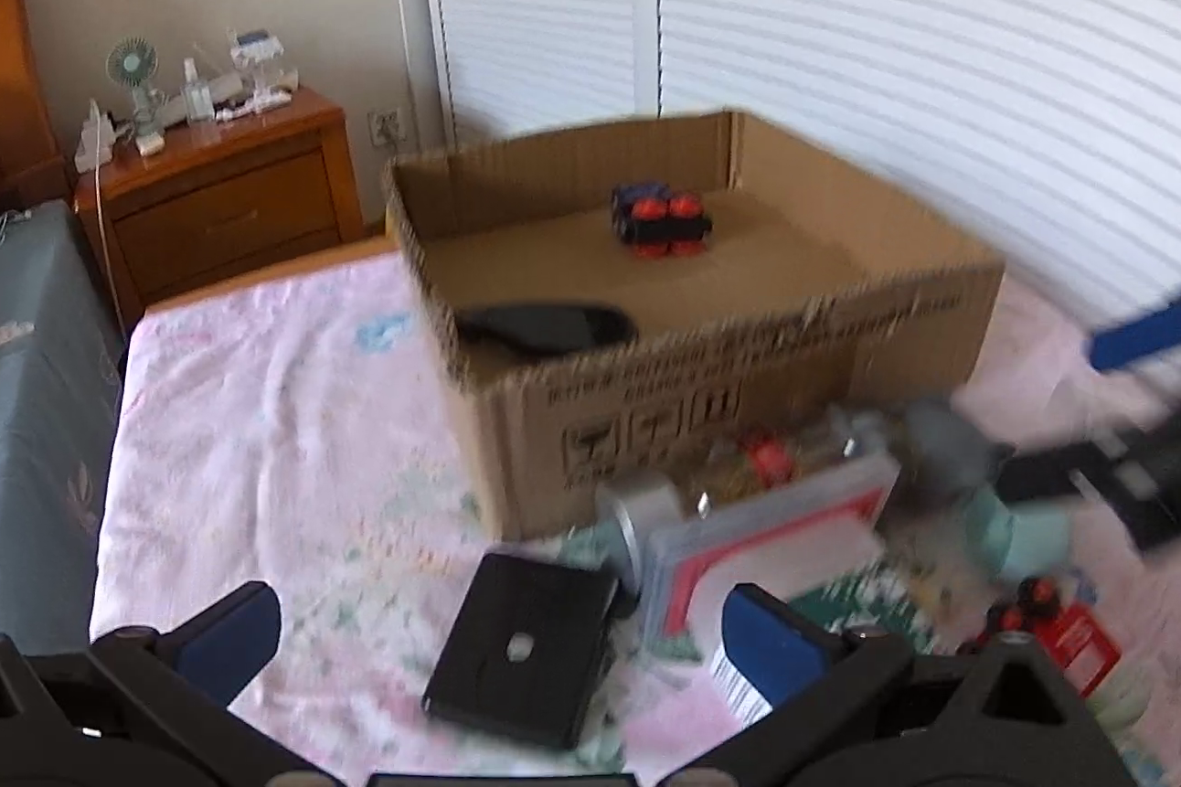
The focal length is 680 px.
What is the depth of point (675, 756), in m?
0.186
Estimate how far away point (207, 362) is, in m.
0.369
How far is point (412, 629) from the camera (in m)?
0.231
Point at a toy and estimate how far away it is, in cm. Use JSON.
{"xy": [654, 219], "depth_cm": 36.7}
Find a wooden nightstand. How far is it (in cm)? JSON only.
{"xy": [258, 191], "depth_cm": 103.9}
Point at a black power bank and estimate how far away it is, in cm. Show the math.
Position in the image: (521, 665)
Edges: (453, 625), (605, 666)
Apparent size = √((605 − 453)² + (666 − 625)²) = 157 px
True size ≈ 5.2 cm
Depth = focal length × true size / apparent size = 680 × 5.2 / 157 = 22.5 cm
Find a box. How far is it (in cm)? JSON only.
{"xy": [872, 318], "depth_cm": 23.1}
